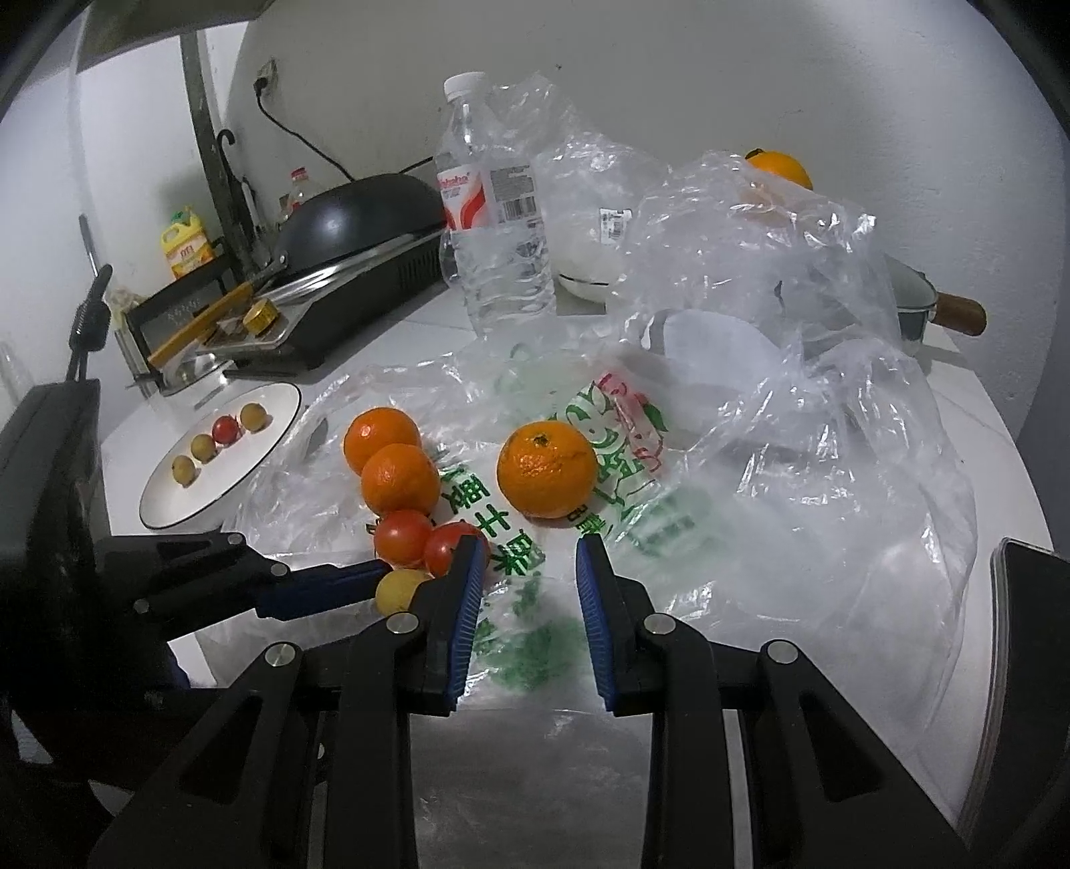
Which direction, right or left in the image, do you nudge the wooden handle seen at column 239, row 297 to move it nearer the red tomato seen at column 402, row 532?
=> Right.
Rebuilding this photo as paper cutout layers, should the wooden handle be placed behind the red tomato seen at column 402, row 532?
=> Yes.
If the image is rotated 180 degrees, which side of the red tomato seen at column 402, row 532 does the wooden handle end up on: left or right?
=> Right.
Assuming they are the same real size, which would fill less of this camera's frame, the wooden handle or the orange seen at column 548, row 466?
=> The wooden handle.
